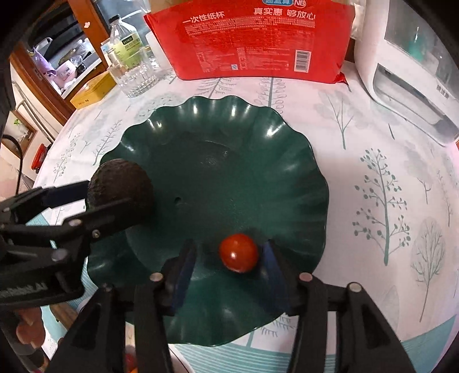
Operator: Between the cherry tomato located at column 238, row 250 and the dark green scalloped plate located at column 225, row 165, how far is it?
Robot: 3 inches
Operator: how wide the cherry tomato located at column 238, row 250 is?
Robot: 1 inch
